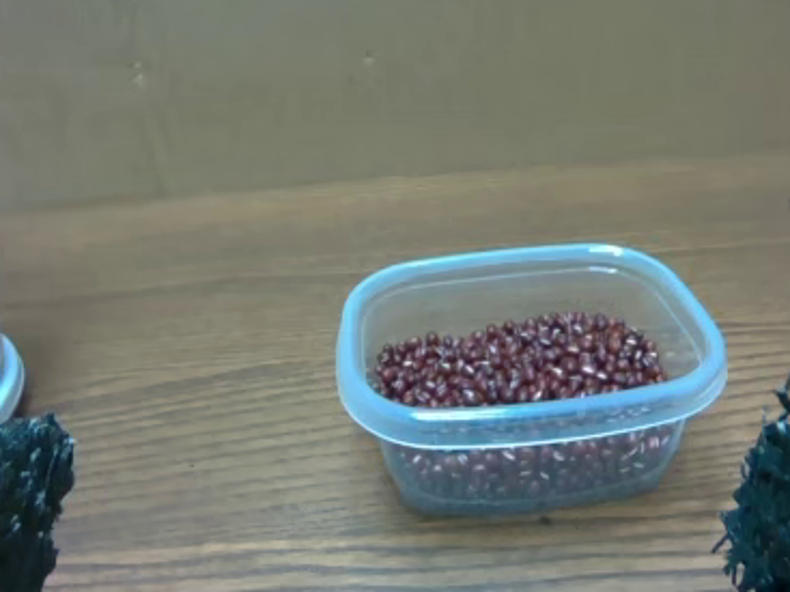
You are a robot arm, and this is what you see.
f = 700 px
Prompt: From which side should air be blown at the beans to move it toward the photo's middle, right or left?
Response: right

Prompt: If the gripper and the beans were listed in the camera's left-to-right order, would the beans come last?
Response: yes

